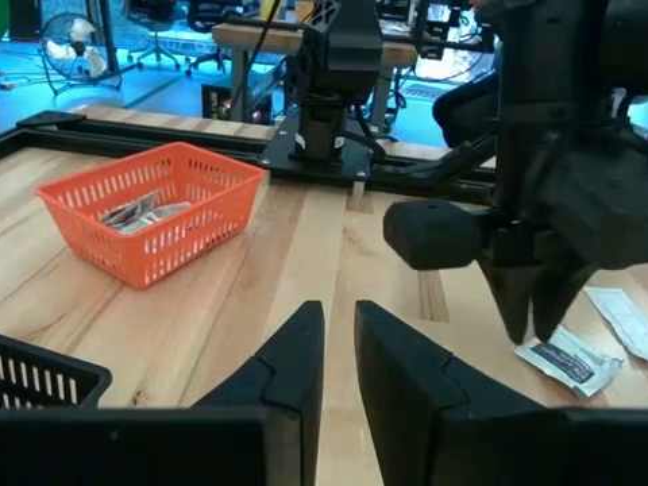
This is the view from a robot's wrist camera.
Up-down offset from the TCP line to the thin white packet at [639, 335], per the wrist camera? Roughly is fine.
5 inches down
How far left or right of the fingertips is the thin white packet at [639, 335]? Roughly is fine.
10 inches right
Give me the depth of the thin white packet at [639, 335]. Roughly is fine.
13 inches
